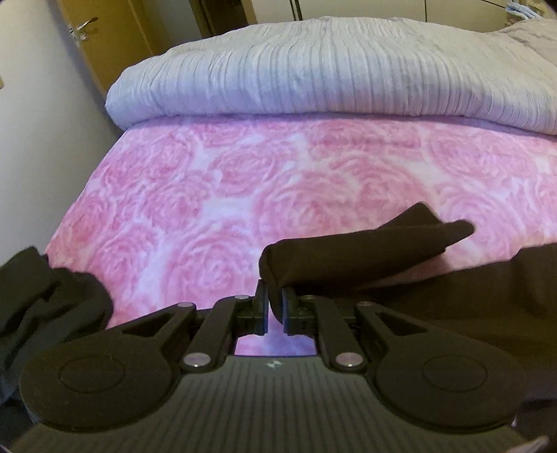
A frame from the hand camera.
1. Which of the surface at (328, 273) or the surface at (244, 187) is the shorter distance from the camera? Reply in plain English.
The surface at (328, 273) is nearer.
2. Which sits in front relative to the camera, the surface at (255, 63) or the surface at (402, 171)? Reply in plain English.
I'd say the surface at (402, 171).
3. So how far away from us is the surface at (92, 249) in this picture? Reply in plain English.
The surface at (92, 249) sits about 350 mm away.
